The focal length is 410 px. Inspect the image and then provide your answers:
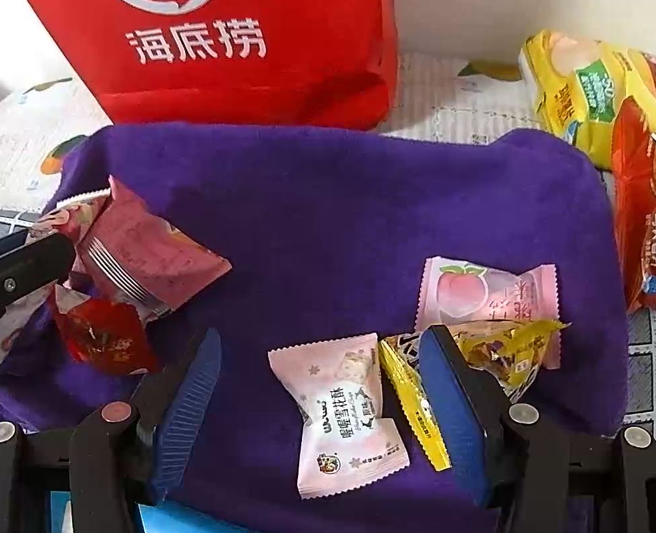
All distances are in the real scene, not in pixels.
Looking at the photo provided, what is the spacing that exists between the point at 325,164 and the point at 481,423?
18.6cm

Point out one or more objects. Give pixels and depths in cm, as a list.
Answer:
- yellow packet (500, 354): 13.8 cm
- small red packet (99, 337): 18.3 cm
- pink wrapper (152, 254): 20.6 cm
- pale pink candy packet (346, 414): 17.4 cm
- peach-print packet (486, 294): 19.4 cm

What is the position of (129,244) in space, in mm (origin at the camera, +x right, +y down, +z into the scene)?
(-104, -10, 197)

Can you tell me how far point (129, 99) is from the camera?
261 mm

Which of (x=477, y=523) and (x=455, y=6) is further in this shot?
(x=455, y=6)

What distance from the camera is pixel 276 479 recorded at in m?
0.181

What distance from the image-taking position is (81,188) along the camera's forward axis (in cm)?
24.7

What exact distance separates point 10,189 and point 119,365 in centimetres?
25.6

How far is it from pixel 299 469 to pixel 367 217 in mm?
141

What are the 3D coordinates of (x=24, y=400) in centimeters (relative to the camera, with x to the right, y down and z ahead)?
(-17.5, 8.4, 18.3)

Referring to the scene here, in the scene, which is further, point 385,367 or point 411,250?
point 411,250

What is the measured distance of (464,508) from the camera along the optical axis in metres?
0.165

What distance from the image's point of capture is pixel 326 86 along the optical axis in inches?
8.91

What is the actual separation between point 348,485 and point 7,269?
0.172m

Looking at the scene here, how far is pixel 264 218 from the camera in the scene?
0.798ft

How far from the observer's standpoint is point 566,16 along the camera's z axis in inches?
9.82

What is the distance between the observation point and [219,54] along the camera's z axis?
0.211 meters

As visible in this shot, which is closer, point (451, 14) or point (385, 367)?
point (385, 367)
